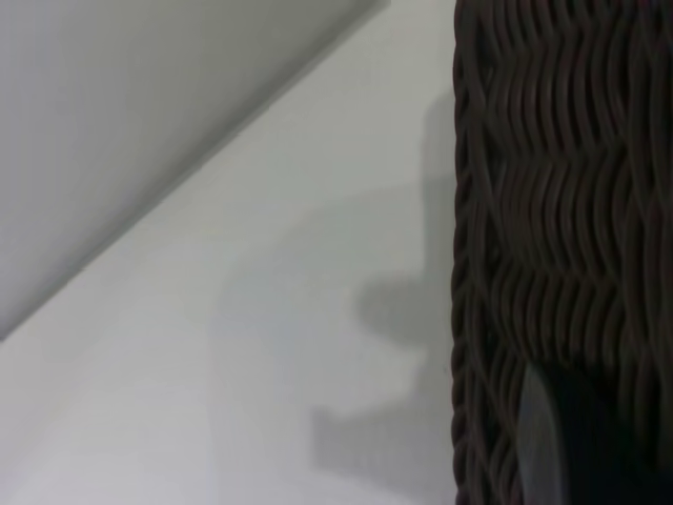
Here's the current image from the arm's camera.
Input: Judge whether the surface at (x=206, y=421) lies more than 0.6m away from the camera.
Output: No
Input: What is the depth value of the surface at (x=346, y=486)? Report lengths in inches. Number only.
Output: 12.2
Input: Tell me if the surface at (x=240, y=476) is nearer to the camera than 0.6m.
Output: Yes
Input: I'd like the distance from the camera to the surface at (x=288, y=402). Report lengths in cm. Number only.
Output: 32.2
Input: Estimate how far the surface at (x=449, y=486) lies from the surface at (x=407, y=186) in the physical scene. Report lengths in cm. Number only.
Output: 14.6
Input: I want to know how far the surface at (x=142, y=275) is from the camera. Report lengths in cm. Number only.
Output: 35.5
